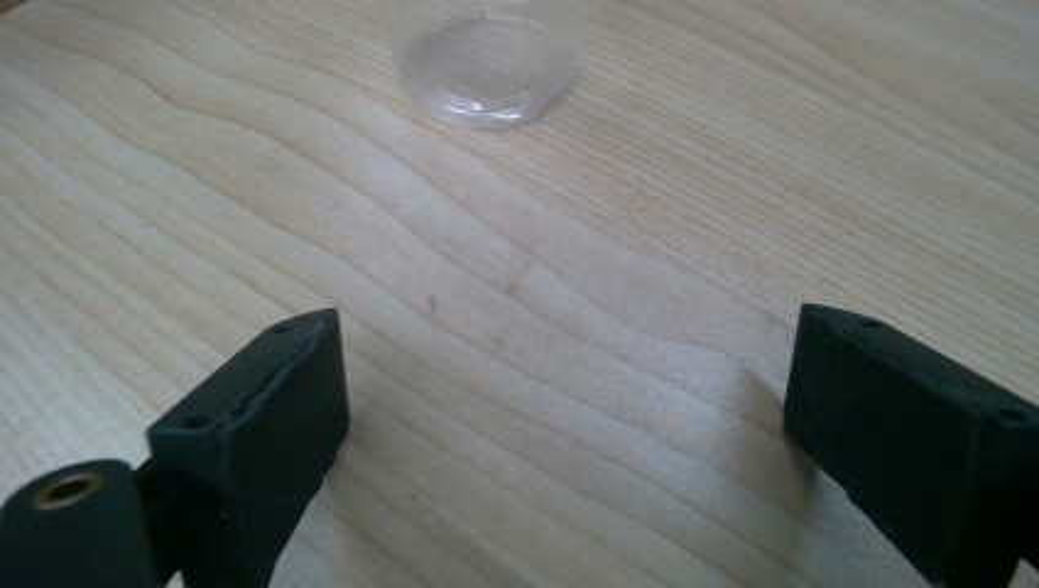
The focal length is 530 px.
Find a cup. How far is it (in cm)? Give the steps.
Pixel: (486, 52)
Opposite edges: (395, 63), (577, 63)
Size in the image = 577 - 395 = 182 px
True size ≈ 5.0 cm
Depth = focal length * true size / size in the image = 530 * 5.0 / 182 = 14.6 cm
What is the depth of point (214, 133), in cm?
13.5
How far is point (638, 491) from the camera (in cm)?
9.3
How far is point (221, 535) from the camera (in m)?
0.055
